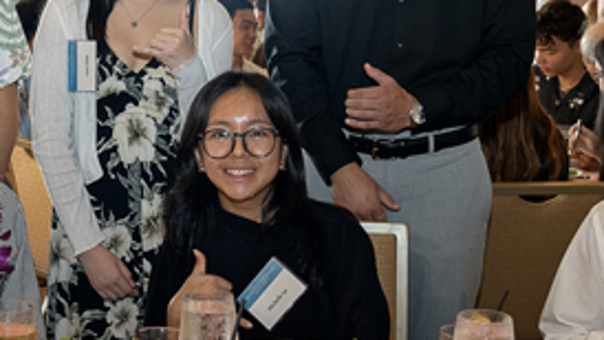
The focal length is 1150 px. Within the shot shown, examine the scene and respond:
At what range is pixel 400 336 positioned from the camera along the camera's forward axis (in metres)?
2.50

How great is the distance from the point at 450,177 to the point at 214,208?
630 mm

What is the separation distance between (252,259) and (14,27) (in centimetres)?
95

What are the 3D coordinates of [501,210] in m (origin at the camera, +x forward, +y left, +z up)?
(3.27, -0.55, -0.11)

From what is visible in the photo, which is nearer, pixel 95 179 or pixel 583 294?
pixel 583 294

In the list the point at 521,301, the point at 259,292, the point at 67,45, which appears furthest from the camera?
the point at 521,301

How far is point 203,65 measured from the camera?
2.80 meters

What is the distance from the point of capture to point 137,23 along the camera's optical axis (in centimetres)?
275

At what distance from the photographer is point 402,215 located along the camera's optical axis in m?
2.84

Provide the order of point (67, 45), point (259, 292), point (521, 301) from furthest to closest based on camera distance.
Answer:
point (521, 301) → point (67, 45) → point (259, 292)

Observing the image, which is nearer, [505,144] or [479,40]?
[479,40]

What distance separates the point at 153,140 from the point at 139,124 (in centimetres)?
5

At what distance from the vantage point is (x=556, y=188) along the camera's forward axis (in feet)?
10.8

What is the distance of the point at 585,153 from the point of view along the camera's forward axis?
4.54m

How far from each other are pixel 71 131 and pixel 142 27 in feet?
1.00

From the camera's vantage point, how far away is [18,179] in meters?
4.14

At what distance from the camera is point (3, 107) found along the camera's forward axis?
2.87 meters

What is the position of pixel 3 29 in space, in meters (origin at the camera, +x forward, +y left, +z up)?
(2.89, 0.77, 0.36)

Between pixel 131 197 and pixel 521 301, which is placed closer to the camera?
pixel 131 197

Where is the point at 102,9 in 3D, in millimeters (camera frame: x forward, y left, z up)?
(2739, 483, 388)

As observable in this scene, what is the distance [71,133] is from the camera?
271 cm

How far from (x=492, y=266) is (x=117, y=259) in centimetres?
116

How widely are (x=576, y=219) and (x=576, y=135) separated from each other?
142 cm
